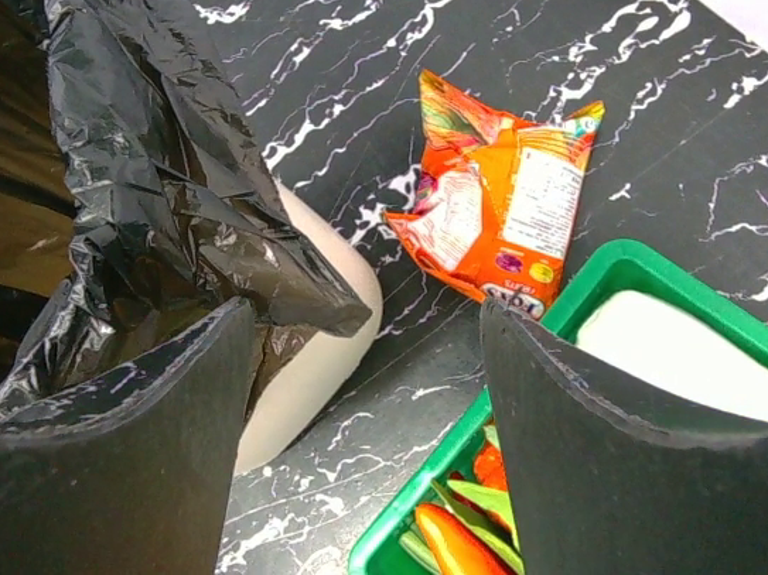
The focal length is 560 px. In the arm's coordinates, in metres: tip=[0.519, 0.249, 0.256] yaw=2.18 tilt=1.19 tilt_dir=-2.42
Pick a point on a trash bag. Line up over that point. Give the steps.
Trash bag: at (95, 182)
Spot straight below the gripper: (473, 372)
Offset right in the image ≈ -0.053 m
Offset up in the image ≈ 0.026 m
Image right, in the arm's axes = (cos(yaw), sin(yaw)) = (cos(2.18), sin(2.18)) = (-0.572, 0.820)
Image up, in the arm's axes = (-sin(yaw), cos(yaw)) = (-0.820, -0.572)
Move = offset right × image right + offset up × image up = -0.053 × (-0.572, 0.820) + 0.026 × (-0.820, -0.572) = (0.009, -0.058) m
Goal = tip + move = (0.519, 0.249) + (0.009, -0.058) = (0.528, 0.191) m
Length of the move = √(0.009² + (-0.058)²) = 0.059 m
Already lined up (within 0.02 m)? 0.059 ≥ 0.02, so no
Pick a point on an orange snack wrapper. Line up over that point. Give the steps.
Orange snack wrapper: at (488, 225)
Spot straight below the gripper: (473, 372)
Offset right in the image ≈ 0.020 m
Offset up in the image ≈ 0.085 m
Image right, in the arm's axes = (cos(yaw), sin(yaw)) = (cos(2.18), sin(2.18)) = (-0.572, 0.820)
Image up, in the arm's axes = (-sin(yaw), cos(yaw)) = (-0.820, -0.572)
Move = offset right × image right + offset up × image up = 0.020 × (-0.572, 0.820) + 0.085 × (-0.820, -0.572) = (-0.081, -0.032) m
Goal = tip + move = (0.519, 0.249) + (-0.081, -0.032) = (0.438, 0.217) m
Length of the move = √((-0.081)² + (-0.032)²) = 0.087 m
Already lined up (within 0.02 m)? 0.087 ≥ 0.02, so no
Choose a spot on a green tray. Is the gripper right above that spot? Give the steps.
Green tray: at (623, 264)
Spot straight below the gripper: (473, 372)
Offset right in the image ≈ 0.092 m
Offset up in the image ≈ 0.051 m
Image right, in the arm's axes = (cos(yaw), sin(yaw)) = (cos(2.18), sin(2.18)) = (-0.572, 0.820)
Image up, in the arm's axes = (-sin(yaw), cos(yaw)) = (-0.820, -0.572)
Move = offset right × image right + offset up × image up = 0.092 × (-0.572, 0.820) + 0.051 × (-0.820, -0.572) = (-0.094, 0.046) m
Goal = tip + move = (0.519, 0.249) + (-0.094, 0.046) = (0.425, 0.295) m
Length of the move = √((-0.094)² + 0.046²) = 0.105 m
Lined up (within 0.02 m)? 0.105 ≥ 0.02, so no
